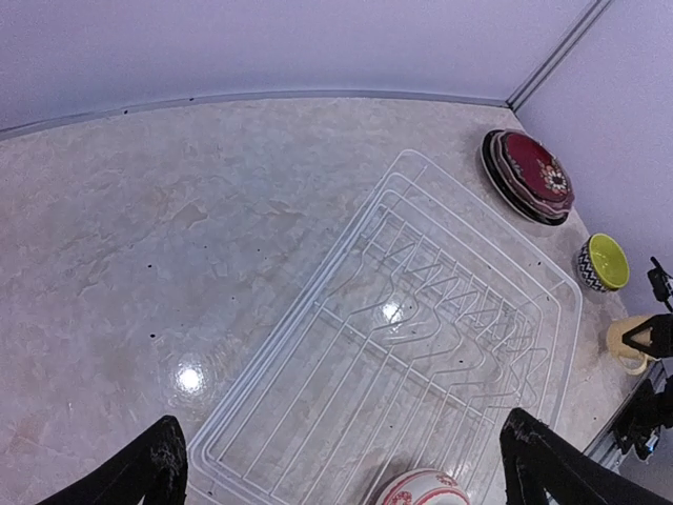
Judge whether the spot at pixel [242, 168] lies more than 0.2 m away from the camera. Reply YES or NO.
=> YES
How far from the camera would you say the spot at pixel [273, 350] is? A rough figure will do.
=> 38 cm
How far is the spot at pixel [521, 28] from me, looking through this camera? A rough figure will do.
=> 61 cm
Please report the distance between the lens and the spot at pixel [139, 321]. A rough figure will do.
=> 34 cm
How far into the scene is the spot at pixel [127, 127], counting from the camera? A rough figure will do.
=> 44 cm
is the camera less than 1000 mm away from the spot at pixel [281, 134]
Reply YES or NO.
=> YES
